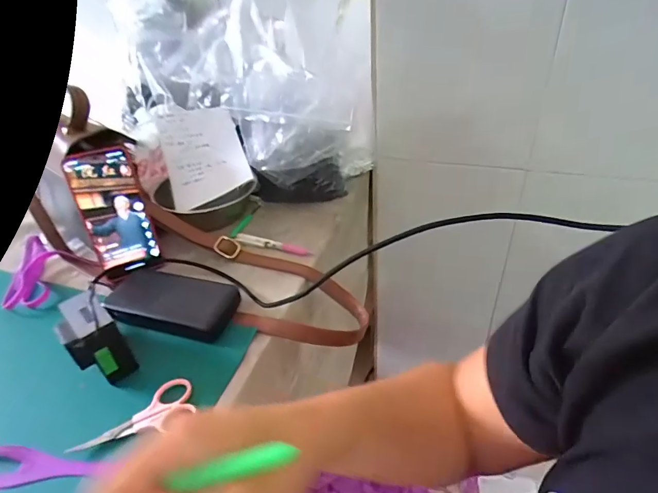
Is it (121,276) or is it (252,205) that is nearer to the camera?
(121,276)

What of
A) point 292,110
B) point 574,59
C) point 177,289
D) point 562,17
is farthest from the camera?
point 292,110

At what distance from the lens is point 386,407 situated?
320 millimetres

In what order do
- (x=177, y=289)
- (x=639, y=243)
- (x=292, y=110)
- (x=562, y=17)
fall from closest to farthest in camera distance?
1. (x=639, y=243)
2. (x=562, y=17)
3. (x=177, y=289)
4. (x=292, y=110)

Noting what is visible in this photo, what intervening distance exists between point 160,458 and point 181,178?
54.3cm

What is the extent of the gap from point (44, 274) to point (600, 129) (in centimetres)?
79.5

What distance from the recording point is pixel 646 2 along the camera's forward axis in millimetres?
369

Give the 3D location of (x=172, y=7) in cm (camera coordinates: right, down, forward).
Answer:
(-33.3, -50.9, 87.8)

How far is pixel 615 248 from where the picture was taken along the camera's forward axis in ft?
0.72

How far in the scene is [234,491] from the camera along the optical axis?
192 millimetres

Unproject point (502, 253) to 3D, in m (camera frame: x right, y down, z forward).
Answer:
(0.227, 0.010, 0.538)

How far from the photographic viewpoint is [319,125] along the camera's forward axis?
0.61 metres

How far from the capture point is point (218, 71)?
73.7 centimetres

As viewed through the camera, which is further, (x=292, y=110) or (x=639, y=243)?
(x=292, y=110)

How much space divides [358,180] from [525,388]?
536 mm

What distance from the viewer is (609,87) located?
0.47m

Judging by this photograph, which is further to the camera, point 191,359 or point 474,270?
point 474,270

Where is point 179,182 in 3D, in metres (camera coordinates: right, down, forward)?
(-0.241, -0.103, 0.665)

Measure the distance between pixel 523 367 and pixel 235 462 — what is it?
17.8 cm

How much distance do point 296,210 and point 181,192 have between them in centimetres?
18.7

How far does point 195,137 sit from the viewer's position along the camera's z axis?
0.69 meters

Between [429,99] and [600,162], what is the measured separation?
10.41 inches

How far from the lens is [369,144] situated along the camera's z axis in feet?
2.41
